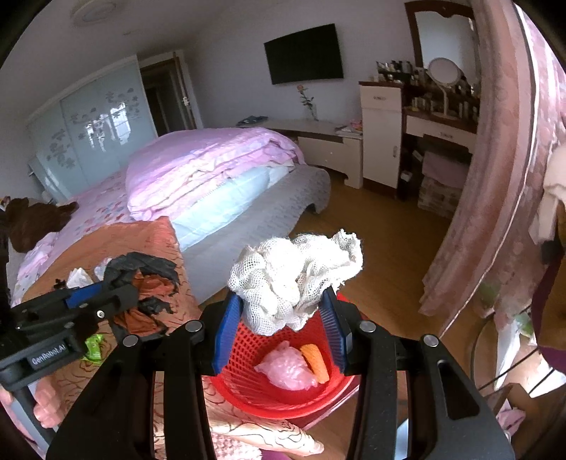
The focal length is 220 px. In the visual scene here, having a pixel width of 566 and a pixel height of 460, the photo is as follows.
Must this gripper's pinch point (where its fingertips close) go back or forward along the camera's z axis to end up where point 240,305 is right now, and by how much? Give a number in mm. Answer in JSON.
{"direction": "back", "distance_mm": 25}

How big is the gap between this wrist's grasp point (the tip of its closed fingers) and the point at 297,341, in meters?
0.32

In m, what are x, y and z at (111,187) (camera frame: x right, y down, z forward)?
(-1.365, -0.368, 1.336)

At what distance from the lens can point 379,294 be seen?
86.2 centimetres

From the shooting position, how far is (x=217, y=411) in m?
0.18

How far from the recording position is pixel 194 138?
4.168ft

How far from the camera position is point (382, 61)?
1108 millimetres

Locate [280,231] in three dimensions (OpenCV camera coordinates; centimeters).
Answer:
(-0.3, -0.9, 115.1)

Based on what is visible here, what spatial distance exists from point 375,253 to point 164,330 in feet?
3.52

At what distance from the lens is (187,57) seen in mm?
2867

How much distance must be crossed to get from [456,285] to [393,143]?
0.98 m

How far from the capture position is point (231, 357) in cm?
29.2

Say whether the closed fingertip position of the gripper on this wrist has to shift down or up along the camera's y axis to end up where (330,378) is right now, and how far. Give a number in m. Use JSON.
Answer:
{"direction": "down", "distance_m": 0.220}

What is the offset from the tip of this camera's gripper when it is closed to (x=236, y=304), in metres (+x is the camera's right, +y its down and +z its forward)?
(-0.023, -0.002, -0.029)

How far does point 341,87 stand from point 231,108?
6.637ft

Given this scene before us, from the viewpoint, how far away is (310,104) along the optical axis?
1.68 metres

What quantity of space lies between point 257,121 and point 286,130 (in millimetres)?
733

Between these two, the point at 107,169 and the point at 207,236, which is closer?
the point at 207,236

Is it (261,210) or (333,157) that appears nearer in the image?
(261,210)

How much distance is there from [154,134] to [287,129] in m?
2.65

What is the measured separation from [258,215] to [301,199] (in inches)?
11.05

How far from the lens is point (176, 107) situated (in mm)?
3273

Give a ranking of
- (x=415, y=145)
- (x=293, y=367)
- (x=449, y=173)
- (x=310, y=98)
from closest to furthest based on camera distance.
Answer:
(x=293, y=367) < (x=449, y=173) < (x=415, y=145) < (x=310, y=98)

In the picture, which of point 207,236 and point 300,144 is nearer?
point 207,236

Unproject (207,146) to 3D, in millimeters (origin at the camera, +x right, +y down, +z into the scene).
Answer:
(-364, -429, 971)

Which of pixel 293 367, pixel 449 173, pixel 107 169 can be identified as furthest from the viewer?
pixel 107 169
